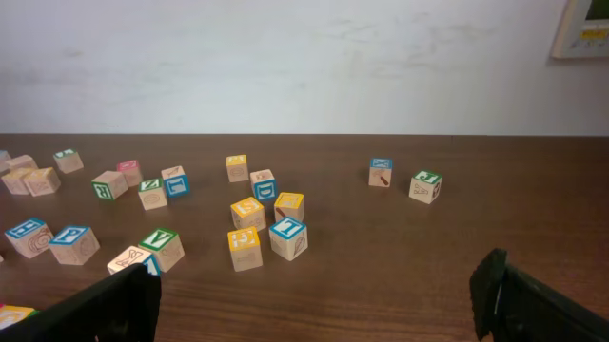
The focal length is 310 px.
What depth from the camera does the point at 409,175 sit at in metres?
0.475

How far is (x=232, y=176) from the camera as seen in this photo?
475 millimetres

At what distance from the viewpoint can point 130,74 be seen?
61.3 cm

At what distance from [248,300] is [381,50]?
0.457 metres

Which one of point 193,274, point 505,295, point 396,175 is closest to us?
point 505,295

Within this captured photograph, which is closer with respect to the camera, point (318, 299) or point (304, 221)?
point (318, 299)

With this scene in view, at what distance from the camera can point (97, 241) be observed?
360 mm

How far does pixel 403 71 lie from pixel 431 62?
0.048 meters

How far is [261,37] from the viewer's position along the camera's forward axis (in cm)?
55.1

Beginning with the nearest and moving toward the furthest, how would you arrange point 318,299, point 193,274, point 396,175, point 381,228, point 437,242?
point 318,299 → point 193,274 → point 437,242 → point 381,228 → point 396,175

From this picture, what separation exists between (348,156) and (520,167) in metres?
0.268

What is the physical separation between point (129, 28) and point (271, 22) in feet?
0.882

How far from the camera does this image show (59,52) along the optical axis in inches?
23.94

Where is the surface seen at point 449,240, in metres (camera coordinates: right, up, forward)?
(0.166, -0.079, 0.346)

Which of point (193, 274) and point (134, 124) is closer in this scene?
point (193, 274)

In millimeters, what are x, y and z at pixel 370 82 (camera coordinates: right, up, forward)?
(127, 163, 567)

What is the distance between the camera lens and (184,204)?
433mm

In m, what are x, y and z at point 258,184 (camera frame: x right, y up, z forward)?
(-0.059, -0.020, 0.419)

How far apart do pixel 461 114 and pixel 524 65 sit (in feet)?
0.408

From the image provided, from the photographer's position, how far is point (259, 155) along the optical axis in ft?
1.833

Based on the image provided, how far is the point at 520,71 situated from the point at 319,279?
1.669 feet

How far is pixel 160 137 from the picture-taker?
659mm

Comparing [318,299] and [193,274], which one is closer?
[318,299]
